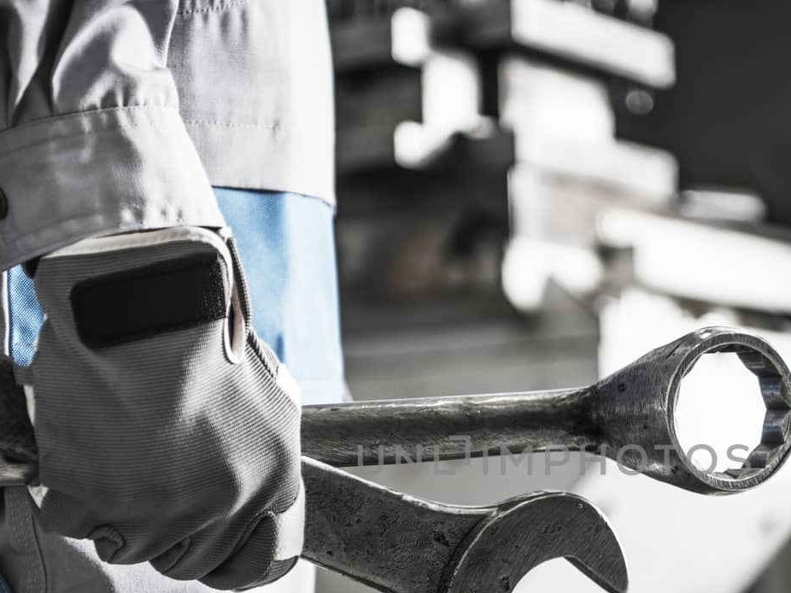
5 centimetres of clearance, enough for the grey work glove at 163,410? Return a boolean.

false

From the camera, how far is the open-end wrench head at 496,583 (cm)? Use a full sentence.

In camera coordinates, the open-end wrench head at 496,583 has a depth of 95.1 centimetres.

what is distance between the open-end wrench head at 496,583 and the jacket cuff at 84,180
Measure in cm. Reply in plain English.

Straight-line distance, the open-end wrench head at 496,583 to the jacket cuff at 84,180: 22.9 centimetres.

Between the grey work glove at 163,410 and the metal wrench shaft at 571,419, how far is it (cm)? Use a full sentence.

The direct distance between the metal wrench shaft at 571,419 and the grey work glove at 163,410 works out to 16.6 centimetres.

What depth does the camera see the grey work glove at 163,410 at (cm)? Use a full sentence.

The camera sees the grey work glove at 163,410 at a depth of 86.2 centimetres.

